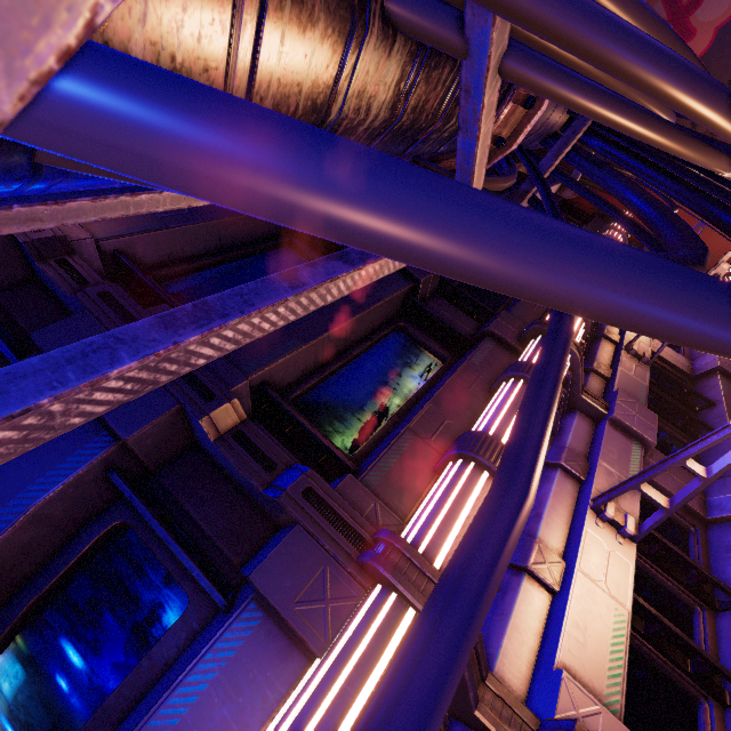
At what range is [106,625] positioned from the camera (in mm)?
3172

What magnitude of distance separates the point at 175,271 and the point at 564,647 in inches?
271

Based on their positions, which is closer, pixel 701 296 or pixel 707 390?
pixel 701 296

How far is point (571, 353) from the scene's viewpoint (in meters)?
6.09

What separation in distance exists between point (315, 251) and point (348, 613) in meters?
6.56

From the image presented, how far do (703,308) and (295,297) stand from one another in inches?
61.1

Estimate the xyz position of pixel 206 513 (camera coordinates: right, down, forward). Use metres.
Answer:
(-1.46, 1.35, 3.35)

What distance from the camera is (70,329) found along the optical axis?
352cm

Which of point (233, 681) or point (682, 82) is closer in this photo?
point (682, 82)

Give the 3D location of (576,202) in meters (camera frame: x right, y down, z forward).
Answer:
(10.22, -7.89, 17.72)

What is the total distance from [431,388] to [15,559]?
495 centimetres

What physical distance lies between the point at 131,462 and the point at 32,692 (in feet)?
6.73

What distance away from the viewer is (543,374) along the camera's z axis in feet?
3.76

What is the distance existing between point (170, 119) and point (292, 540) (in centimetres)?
290

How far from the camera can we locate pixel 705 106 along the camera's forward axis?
147 centimetres

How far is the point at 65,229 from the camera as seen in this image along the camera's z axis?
4711 mm

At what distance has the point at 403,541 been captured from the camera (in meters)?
2.89

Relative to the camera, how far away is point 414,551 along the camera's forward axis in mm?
2867

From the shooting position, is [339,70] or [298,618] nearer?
[339,70]

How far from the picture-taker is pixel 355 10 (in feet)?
4.12

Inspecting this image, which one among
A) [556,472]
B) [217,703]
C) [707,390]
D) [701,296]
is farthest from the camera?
[707,390]

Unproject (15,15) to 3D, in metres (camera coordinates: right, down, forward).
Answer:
(-0.45, -0.45, 0.47)

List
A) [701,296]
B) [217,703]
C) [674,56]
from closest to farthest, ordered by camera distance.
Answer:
[701,296], [674,56], [217,703]
